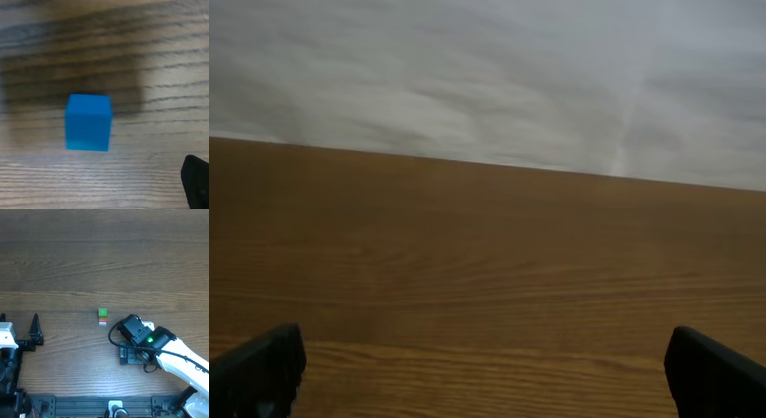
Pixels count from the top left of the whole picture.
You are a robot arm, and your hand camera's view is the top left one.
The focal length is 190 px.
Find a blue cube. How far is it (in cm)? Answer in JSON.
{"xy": [88, 123], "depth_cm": 10.6}
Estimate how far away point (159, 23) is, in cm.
11.1
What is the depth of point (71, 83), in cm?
12.9
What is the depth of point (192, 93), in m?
0.129
